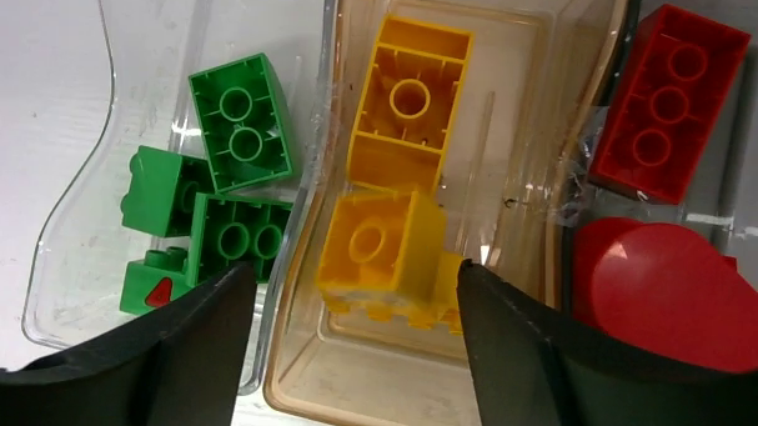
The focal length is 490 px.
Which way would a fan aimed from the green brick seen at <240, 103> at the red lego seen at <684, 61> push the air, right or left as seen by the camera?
right
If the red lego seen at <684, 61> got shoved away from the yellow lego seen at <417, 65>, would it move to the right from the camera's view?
yes
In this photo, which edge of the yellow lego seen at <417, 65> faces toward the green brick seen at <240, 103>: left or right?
left
